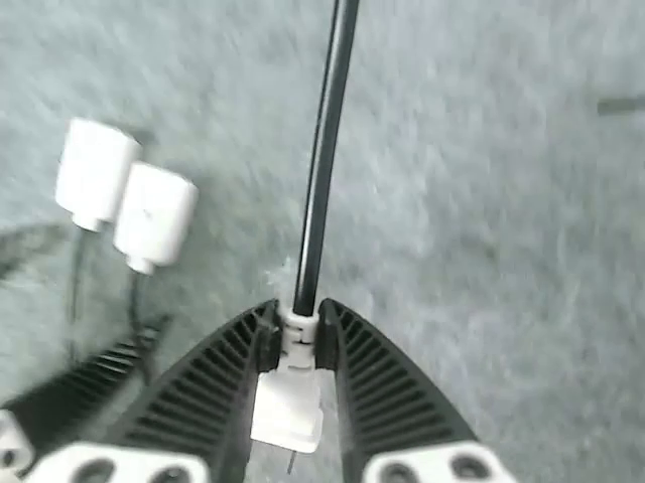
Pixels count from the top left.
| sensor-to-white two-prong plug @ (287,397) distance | 12.7 centimeters |
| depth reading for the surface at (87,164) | 25.7 centimeters |
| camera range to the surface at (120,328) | 27.3 centimeters |
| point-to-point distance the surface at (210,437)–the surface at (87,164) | 22.5 centimeters |
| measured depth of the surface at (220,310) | 27.2 centimeters |
